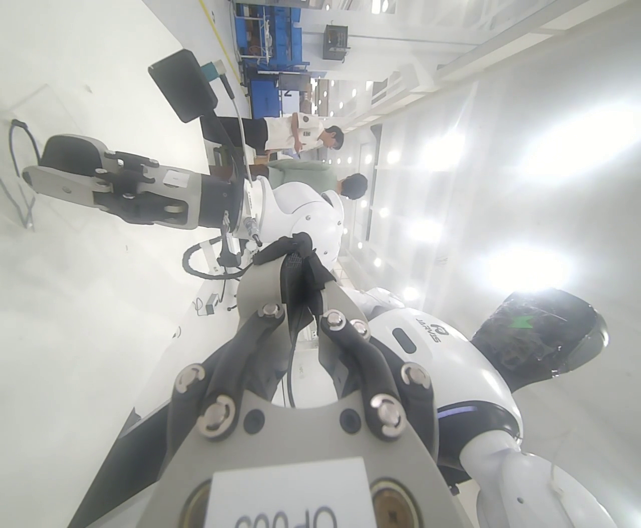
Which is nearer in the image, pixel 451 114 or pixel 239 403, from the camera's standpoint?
pixel 239 403

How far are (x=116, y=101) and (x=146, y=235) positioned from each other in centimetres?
20.6

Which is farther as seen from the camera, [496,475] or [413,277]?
[413,277]

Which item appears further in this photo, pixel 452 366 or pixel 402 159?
pixel 402 159

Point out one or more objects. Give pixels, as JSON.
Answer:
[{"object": "thin black zip tie", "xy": [290, 358]}]

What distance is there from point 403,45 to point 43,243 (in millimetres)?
5878

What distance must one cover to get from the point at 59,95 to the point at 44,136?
0.06 m

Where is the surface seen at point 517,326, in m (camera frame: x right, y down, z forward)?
(0.466, 0.143, 0.498)

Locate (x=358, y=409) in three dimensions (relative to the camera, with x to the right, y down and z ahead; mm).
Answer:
(14, 42, 64)

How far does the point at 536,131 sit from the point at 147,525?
15.363 feet

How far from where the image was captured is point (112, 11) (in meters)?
0.34

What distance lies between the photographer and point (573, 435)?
7.856ft

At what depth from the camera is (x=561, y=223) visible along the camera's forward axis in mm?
2879

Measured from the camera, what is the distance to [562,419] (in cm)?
246.6

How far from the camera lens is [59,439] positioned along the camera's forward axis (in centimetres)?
22.5

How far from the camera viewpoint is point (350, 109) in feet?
19.47

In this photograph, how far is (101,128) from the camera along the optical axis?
1.008 feet

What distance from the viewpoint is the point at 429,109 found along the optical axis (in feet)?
14.46
